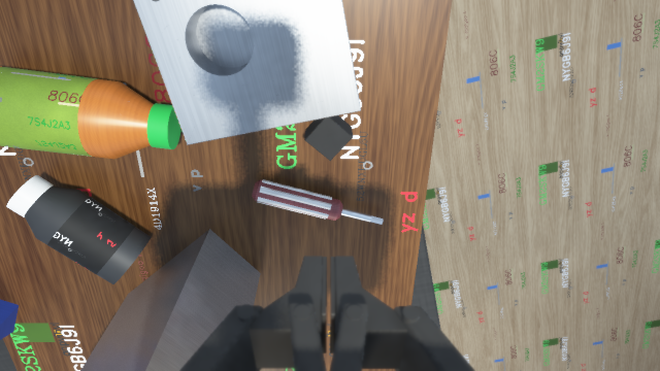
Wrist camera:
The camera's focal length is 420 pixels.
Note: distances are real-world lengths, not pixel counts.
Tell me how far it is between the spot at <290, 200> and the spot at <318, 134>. 6.1 centimetres
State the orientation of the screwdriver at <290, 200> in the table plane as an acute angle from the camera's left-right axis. 16°
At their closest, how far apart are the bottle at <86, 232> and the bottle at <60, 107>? 2.7 centimetres
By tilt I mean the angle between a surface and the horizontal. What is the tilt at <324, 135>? 0°
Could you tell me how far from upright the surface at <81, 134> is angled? 85°
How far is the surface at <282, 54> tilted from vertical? 90°
